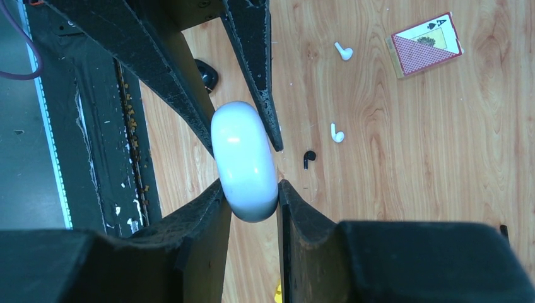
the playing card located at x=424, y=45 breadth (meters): 0.065
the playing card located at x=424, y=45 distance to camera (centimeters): 39.5
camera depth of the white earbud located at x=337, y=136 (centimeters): 42.3
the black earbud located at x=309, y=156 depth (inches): 16.8
